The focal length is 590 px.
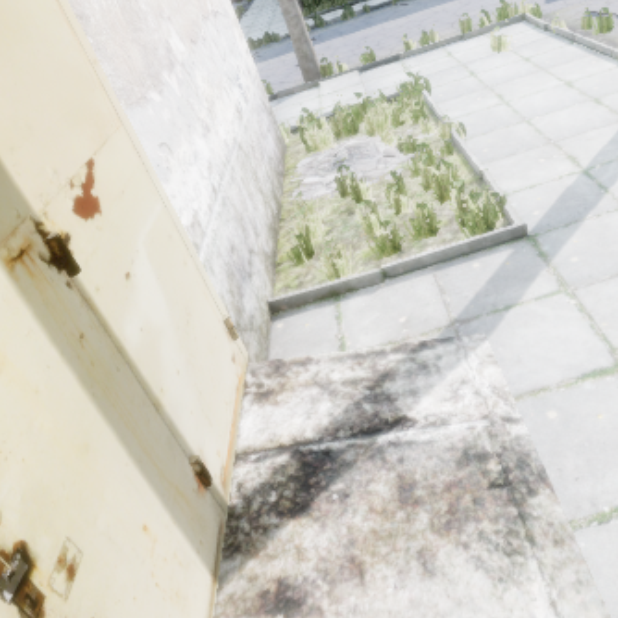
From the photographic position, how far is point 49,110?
9.82ft

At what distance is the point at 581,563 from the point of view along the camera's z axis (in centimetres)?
314

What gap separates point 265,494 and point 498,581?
144cm

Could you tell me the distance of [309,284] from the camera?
6.38 meters

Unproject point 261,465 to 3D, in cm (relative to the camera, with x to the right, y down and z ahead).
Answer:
(-27, 98, 405)

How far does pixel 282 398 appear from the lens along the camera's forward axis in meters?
4.53

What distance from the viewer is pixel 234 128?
6.84 metres

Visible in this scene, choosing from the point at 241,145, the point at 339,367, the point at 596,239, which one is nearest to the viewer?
the point at 339,367

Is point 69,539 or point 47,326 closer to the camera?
point 69,539

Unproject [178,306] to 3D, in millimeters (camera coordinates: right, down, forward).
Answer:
(-796, -45, 3895)

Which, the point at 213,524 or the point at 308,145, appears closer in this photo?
the point at 213,524

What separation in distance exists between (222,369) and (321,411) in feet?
2.47

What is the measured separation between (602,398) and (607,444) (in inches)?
14.9

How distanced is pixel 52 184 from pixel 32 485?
4.41 ft

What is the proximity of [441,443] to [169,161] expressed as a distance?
2.79 metres

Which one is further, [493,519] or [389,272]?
[389,272]

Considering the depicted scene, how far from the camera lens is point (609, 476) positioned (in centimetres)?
344

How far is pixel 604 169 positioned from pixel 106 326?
553 centimetres

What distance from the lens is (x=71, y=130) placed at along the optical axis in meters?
3.15

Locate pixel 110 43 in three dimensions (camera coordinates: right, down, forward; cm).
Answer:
(-132, -180, 398)

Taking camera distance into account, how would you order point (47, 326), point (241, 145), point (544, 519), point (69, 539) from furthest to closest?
point (241, 145)
point (544, 519)
point (47, 326)
point (69, 539)

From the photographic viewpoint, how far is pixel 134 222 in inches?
141

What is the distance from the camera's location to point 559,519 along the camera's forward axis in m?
3.37
